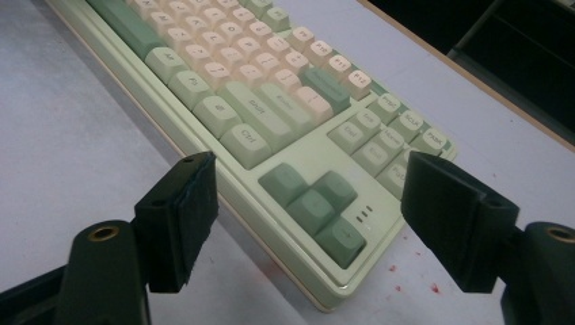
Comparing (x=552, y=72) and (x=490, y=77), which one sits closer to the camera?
(x=552, y=72)

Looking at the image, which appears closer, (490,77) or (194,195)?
(194,195)

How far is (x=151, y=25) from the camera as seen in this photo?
0.187m

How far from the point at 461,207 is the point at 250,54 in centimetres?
16.3

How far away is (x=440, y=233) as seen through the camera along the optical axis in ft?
0.275

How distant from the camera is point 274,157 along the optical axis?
0.514 feet

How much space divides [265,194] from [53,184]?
9.6 cm

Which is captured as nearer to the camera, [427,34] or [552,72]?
[552,72]

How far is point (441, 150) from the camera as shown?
0.198m

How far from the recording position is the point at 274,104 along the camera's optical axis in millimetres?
173

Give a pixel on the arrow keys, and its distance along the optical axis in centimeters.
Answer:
[313, 201], 13.9 centimeters

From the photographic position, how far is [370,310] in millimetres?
146

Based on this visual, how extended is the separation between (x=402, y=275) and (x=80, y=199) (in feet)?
0.551

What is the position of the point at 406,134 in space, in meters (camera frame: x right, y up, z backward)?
(0.079, 0.018, -0.195)

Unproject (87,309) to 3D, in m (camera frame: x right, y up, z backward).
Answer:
(-0.031, -0.023, -0.046)

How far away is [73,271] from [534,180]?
0.362 m

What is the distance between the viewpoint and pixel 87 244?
6.1cm

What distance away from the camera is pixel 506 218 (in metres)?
0.068
